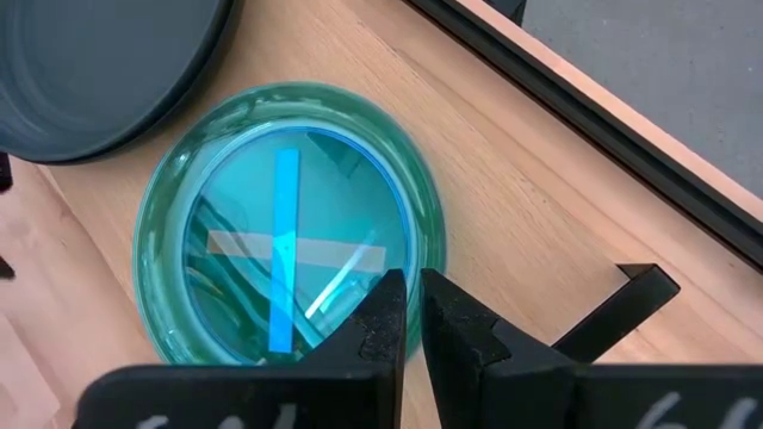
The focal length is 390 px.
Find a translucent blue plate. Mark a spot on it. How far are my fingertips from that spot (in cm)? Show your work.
Where the fingertips would meet: at (415, 284), depth ~ 10.9 cm
Translucent blue plate: at (286, 257), depth ~ 19.3 cm
Forward = object depth - fingertip depth = 19.3 - 10.9 = 8.4 cm
Right of the fingertips ~ -5.6 cm
Down from the fingertips ~ 0.1 cm
Distance = sqrt(forward**2 + right**2 + down**2) = sqrt(8.4**2 + (-5.6)**2 + 0.1**2) = 10.1 cm
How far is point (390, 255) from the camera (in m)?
0.181
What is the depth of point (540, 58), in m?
0.316
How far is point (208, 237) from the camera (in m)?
0.203
